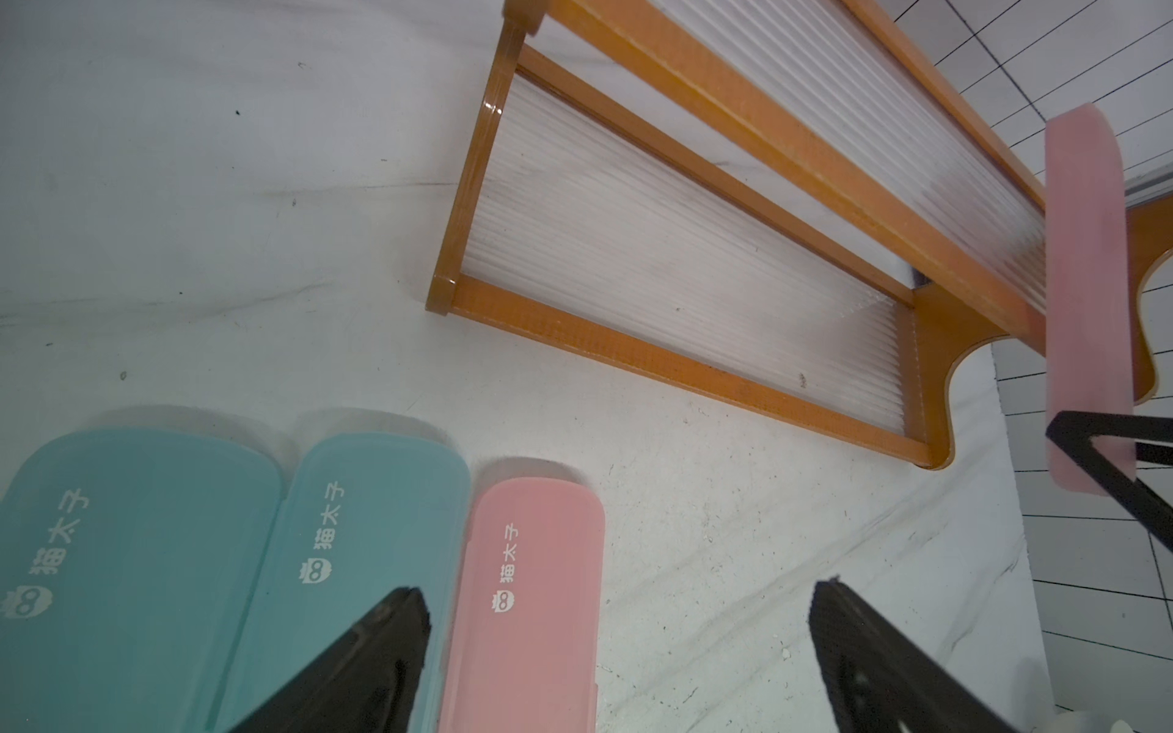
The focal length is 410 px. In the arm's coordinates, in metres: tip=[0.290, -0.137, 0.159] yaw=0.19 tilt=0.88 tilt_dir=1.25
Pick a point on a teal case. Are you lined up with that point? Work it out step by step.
Teal case: at (177, 584)
Spot straight below the gripper: (469, 541)
Error right in the picture ≈ -0.103 m
Error up in the picture ≈ -0.008 m
Picture right, in the arm's axes = (cos(yaw), sin(yaw)) = (cos(0.19), sin(0.19)) = (0.982, 0.189)
Picture up, in the arm's axes = (-sin(yaw), cos(yaw)) = (-0.189, 0.982)
Move = error right × picture right + error up × picture up = -0.103 × (0.982, 0.189) + (-0.008) × (-0.189, 0.982) = (-0.100, -0.027) m
Goal = tip + move = (0.290, -0.137) + (-0.100, -0.027) = (0.190, -0.164) m
Length of the move = √((-0.100)² + (-0.027)²) = 0.104 m
Lined up (within 0.02 m)? 0.104 ≥ 0.02, so no
